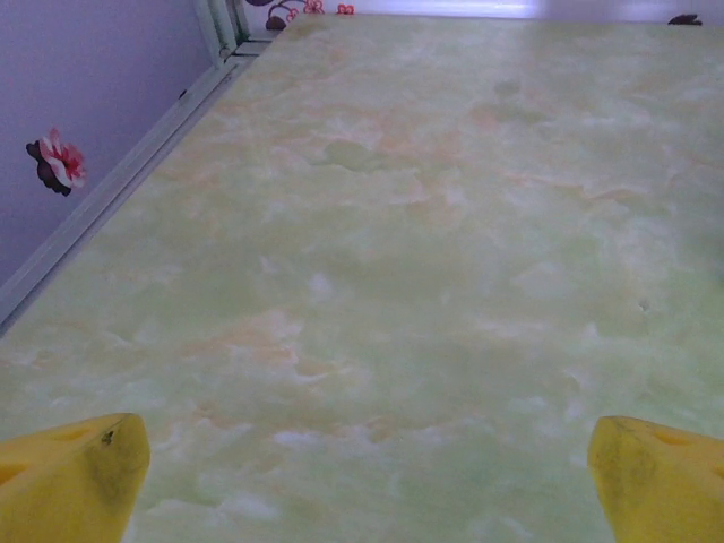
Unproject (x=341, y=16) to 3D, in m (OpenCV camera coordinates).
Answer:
(-0.020, -0.239, 0.414)

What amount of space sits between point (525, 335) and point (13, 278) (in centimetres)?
27.8

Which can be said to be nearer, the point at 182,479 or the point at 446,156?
the point at 182,479

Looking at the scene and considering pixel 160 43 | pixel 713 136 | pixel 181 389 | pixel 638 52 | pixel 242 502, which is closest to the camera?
pixel 242 502

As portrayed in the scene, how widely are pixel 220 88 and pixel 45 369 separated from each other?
264 millimetres

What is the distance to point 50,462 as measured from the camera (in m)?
0.070

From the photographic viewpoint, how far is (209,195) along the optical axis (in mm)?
256

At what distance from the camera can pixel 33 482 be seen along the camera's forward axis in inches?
2.54

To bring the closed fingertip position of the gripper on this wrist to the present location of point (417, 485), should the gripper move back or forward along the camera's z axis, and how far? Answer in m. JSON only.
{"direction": "forward", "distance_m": 0.051}

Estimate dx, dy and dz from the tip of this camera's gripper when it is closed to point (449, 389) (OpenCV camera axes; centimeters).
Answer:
(3.2, 1.5, 7.3)

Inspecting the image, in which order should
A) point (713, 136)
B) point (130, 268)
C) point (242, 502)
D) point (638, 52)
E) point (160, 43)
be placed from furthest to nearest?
point (160, 43) → point (638, 52) → point (713, 136) → point (130, 268) → point (242, 502)

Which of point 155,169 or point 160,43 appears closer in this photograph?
point 155,169

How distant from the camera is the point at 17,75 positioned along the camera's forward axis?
0.267 m

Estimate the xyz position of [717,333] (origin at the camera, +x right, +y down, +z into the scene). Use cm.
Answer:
(14.1, 2.4, 17.4)

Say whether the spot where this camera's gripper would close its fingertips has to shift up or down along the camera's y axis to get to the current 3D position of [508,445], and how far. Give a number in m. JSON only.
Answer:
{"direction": "down", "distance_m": 0.030}

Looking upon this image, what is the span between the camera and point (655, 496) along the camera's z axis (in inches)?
2.92

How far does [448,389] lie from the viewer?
168 millimetres

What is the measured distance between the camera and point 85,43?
1.002ft

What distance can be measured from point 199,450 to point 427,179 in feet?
0.574

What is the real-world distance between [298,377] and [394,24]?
1.132 feet

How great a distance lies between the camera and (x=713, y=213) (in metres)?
0.215

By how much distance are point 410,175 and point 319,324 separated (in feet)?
0.355

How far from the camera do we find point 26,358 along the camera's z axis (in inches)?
7.55

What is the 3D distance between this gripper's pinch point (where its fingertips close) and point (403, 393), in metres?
0.076

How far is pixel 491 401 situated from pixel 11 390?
19.3 centimetres

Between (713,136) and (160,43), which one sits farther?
(160,43)

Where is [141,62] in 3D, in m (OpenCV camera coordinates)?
(-0.177, -0.167, 0.354)
